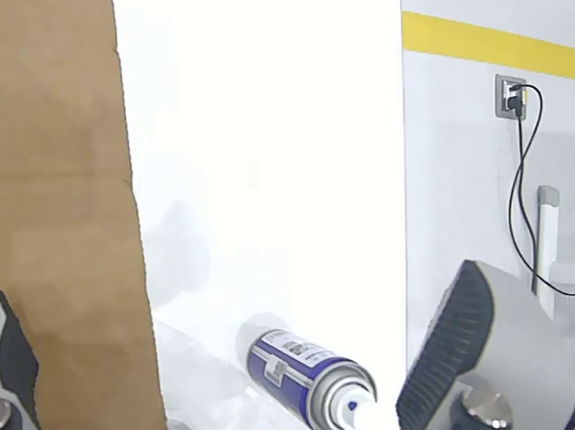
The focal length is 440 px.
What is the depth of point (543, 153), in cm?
126.1
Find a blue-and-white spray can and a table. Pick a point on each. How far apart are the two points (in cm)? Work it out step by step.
Blue-and-white spray can: pixel (309, 379), depth ≈ 23.3 cm
Table: pixel (261, 43), depth ≈ 30.1 cm
Difference across the image ≈ 21.5 cm
Depth difference = 30.1 - 23.3 = 6.8 cm
Total distance = sqrt(difference across the image^2 + depth difference^2) = sqrt(21.5^2 + 6.8^2) = 22.5 cm
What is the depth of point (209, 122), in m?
0.293
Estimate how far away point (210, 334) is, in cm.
30.3
